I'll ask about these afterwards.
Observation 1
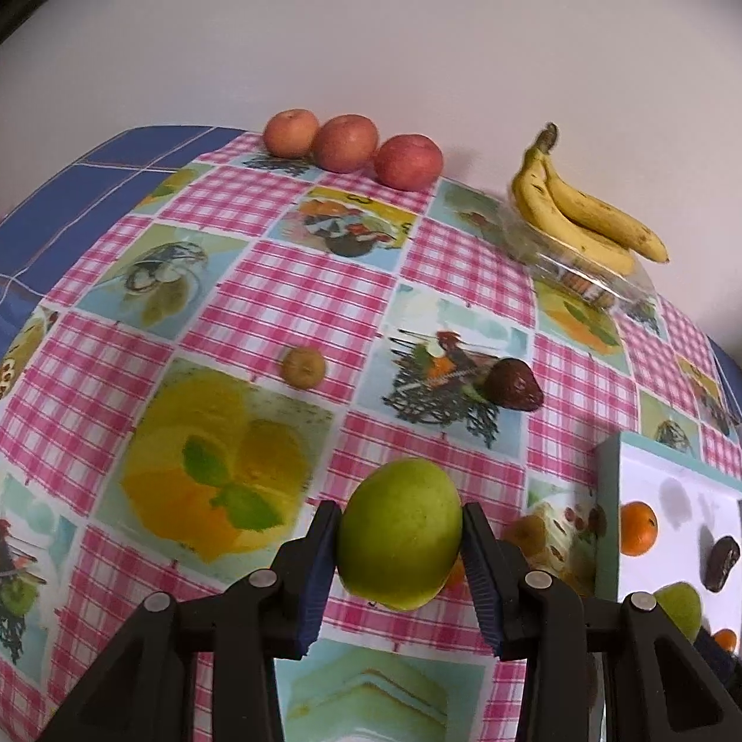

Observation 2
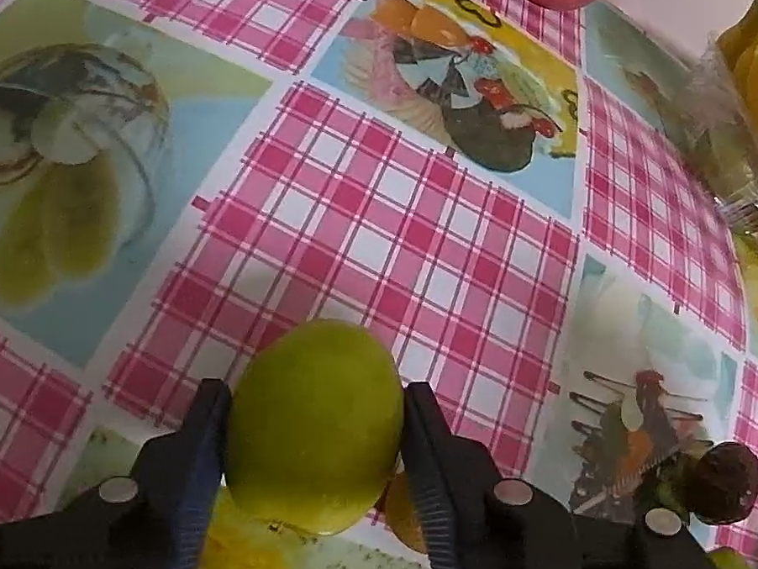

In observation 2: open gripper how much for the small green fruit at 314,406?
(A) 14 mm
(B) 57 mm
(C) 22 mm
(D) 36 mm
D
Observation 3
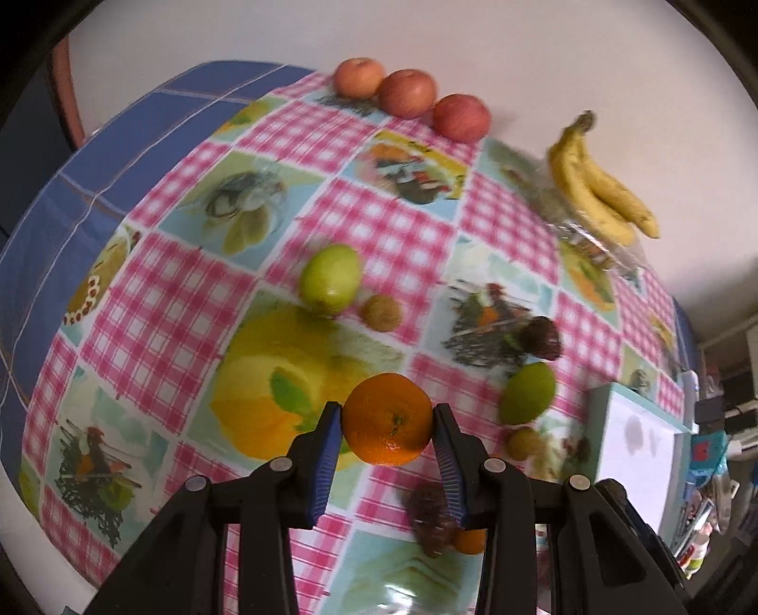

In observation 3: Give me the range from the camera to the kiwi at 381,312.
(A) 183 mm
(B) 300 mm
A
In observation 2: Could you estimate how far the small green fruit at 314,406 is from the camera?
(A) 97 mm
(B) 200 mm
A
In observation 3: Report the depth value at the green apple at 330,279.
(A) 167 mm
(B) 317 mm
A
